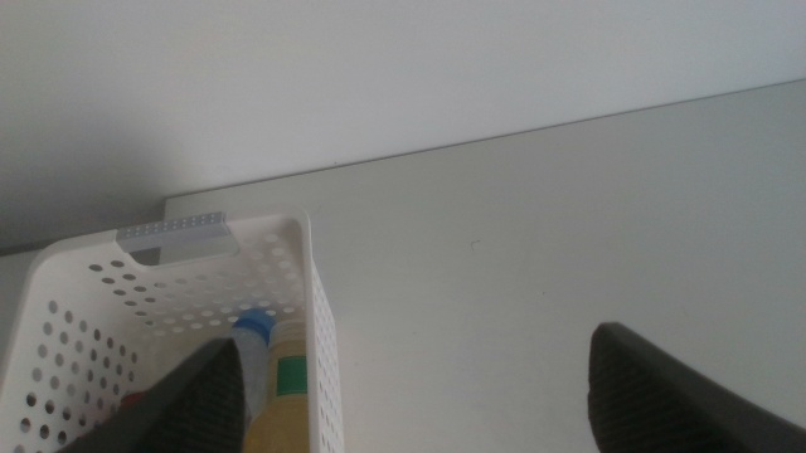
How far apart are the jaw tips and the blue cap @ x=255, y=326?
37.1 centimeters
